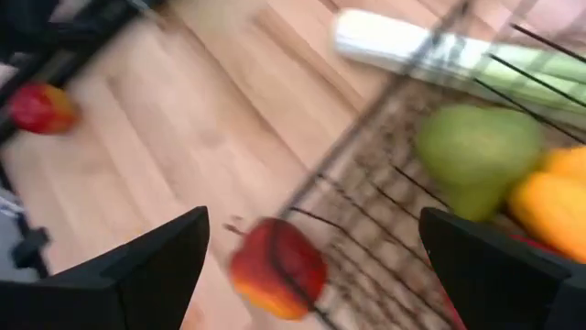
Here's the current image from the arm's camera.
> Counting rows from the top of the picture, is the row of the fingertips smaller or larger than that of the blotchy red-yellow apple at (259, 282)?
smaller
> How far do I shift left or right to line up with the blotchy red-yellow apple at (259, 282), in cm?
left by 3.5cm
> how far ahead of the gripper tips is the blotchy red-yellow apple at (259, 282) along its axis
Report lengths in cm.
about 9.1cm
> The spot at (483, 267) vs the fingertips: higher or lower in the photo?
lower
